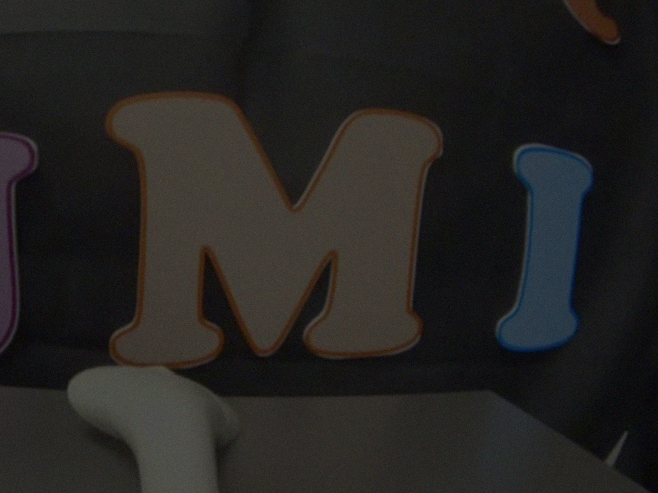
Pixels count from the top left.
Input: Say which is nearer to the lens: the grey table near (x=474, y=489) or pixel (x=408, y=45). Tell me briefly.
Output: Going with the grey table near (x=474, y=489).
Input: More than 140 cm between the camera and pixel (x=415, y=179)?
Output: no
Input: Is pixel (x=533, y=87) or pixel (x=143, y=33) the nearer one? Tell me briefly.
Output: Looks like pixel (x=143, y=33).
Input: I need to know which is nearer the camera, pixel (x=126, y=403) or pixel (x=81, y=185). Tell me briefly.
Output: Looks like pixel (x=126, y=403).
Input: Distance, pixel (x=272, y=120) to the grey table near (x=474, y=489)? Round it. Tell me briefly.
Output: The distance is about 42 cm.
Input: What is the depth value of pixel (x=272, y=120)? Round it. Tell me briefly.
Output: 51 cm, roughly.
